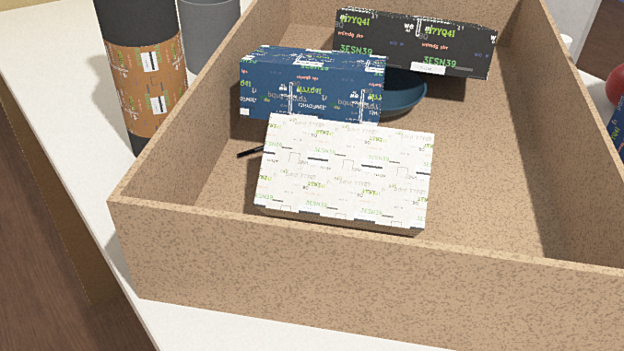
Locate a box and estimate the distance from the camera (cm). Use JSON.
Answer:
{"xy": [345, 174], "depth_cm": 45.9}

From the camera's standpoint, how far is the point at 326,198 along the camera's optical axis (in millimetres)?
456

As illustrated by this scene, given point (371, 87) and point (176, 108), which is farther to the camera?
point (371, 87)

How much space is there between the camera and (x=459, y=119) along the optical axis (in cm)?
66.5

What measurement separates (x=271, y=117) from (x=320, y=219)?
111mm

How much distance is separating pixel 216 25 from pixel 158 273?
39.6 cm

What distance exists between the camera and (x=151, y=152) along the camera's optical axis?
1.354ft

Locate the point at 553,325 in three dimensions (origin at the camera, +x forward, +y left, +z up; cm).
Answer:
(36.8, -18.2, -11.3)

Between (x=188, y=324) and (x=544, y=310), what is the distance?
0.933ft

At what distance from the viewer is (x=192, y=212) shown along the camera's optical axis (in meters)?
0.359

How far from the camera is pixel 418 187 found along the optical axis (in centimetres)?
45.0

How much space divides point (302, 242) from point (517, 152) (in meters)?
0.377

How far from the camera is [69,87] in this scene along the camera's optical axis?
27.73 inches

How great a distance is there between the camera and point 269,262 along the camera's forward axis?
37.9 cm

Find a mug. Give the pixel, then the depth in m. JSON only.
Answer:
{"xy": [206, 19], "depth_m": 0.677}

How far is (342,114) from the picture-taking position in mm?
535

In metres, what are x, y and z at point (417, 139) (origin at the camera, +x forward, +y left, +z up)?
(0.460, -0.100, 0.034)
